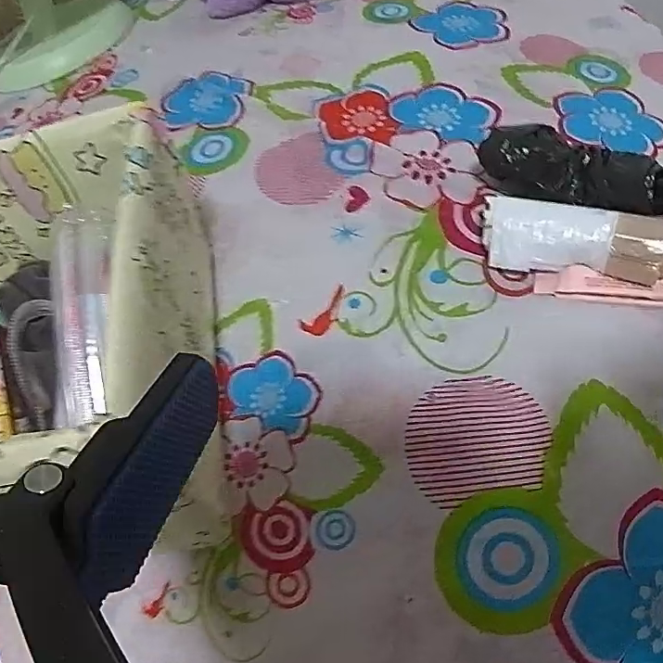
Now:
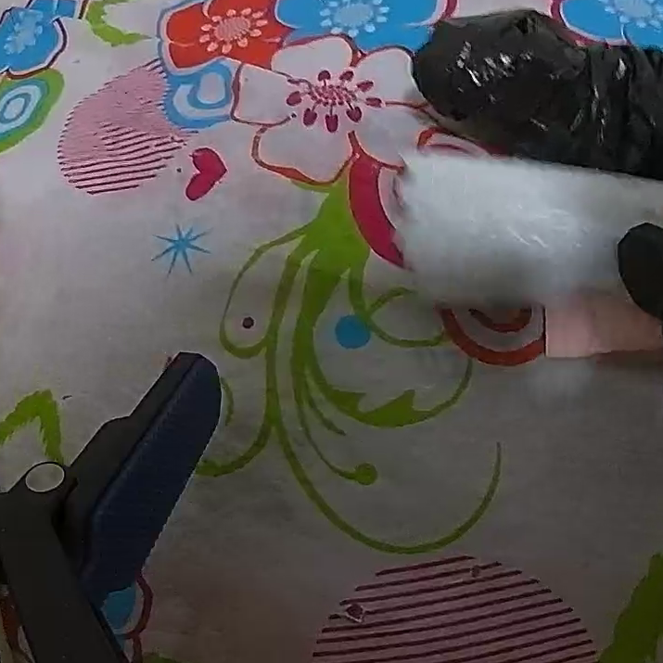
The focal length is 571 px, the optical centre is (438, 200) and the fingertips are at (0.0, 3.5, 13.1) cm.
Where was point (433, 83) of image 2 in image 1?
[486, 160]
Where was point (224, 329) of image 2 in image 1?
[371, 273]
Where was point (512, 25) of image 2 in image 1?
[531, 132]
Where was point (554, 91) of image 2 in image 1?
[549, 168]
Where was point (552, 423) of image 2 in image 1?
[535, 320]
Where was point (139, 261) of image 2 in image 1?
[320, 239]
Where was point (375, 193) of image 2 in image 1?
[451, 215]
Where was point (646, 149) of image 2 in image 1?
[595, 199]
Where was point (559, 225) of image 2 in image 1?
[551, 230]
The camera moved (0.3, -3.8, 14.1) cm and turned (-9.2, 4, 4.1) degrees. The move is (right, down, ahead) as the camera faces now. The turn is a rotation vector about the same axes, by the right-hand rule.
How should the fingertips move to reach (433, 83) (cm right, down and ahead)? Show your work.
Same point in image 1: (486, 160)
Lens distortion: too large to triangulate
Depth by eye ≈ 15.0 cm
Right of the camera = (x − centre x) × depth ÷ focal length = (433 − 438) × 15.0 ÷ 571 = -0.1 cm
Down from the camera = (y − centre y) × depth ÷ focal length = (83 − 200) × 15.0 ÷ 571 = -3.1 cm
Offset = (right, down, depth) − fingertips = (-0.1, -3.1, 15.0) − (0.0, 3.5, 13.1) = (-0.1, -6.6, 1.9) cm
Between the fingers? no
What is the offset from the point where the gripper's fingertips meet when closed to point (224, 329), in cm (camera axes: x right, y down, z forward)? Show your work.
Same point in image 1: (371, 273)
Lens distortion: significant, but it mostly cancels in the depth
With the camera's turn undone = (371, 273) rotated by (9.2, -4, -4.1) degrees = (333, 187)
Disparity in y = 187 − 329 = -142 px
Pixels from centre = 187 − 200 = -13 px
Depth = (focal length × move down − pixels from centre × move ahead) ÷ disparity = (571 × (-3.8) − (-13) × 14.1) ÷ (-142) = (-2169.8 − (-183.3)) ÷ (-142) = -1986.5 ÷ (-142) = 14.0 cm
Right of the camera ≈ -5.6 cm
Down from the camera ≈ 3.4 cm
Offset = (right, down, depth) − fingertips = (-5.6, 3.4, 14.0) − (0.0, 3.5, 13.1) = (-5.6, -0.1, 0.9) cm
Between the fingers? no
